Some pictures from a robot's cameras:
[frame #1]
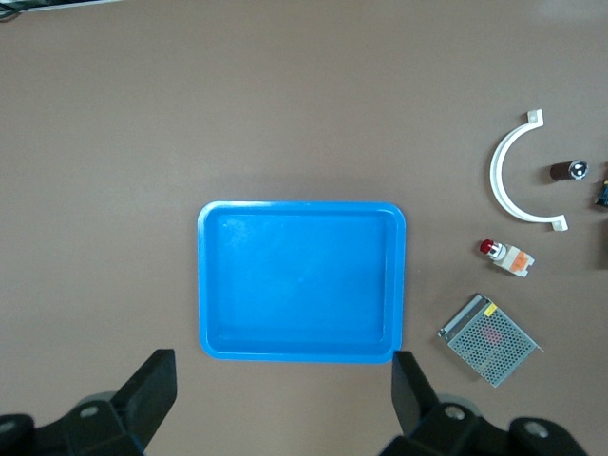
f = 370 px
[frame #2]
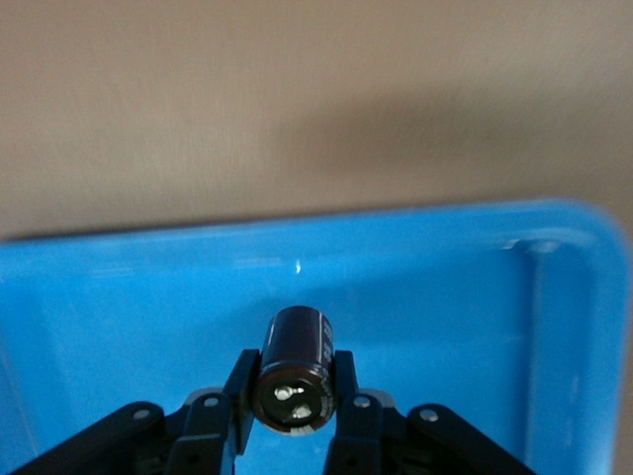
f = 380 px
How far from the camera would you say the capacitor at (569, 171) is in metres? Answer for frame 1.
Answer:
0.559
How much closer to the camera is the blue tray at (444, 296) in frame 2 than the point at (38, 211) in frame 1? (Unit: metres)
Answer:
0.436
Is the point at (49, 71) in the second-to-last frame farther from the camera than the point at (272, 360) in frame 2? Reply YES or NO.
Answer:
YES
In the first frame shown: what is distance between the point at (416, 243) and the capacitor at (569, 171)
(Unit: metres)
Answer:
0.253
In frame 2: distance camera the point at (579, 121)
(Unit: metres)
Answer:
0.173
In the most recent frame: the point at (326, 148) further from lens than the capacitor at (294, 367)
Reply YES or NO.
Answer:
YES
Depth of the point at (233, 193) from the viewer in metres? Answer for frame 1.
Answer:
0.618
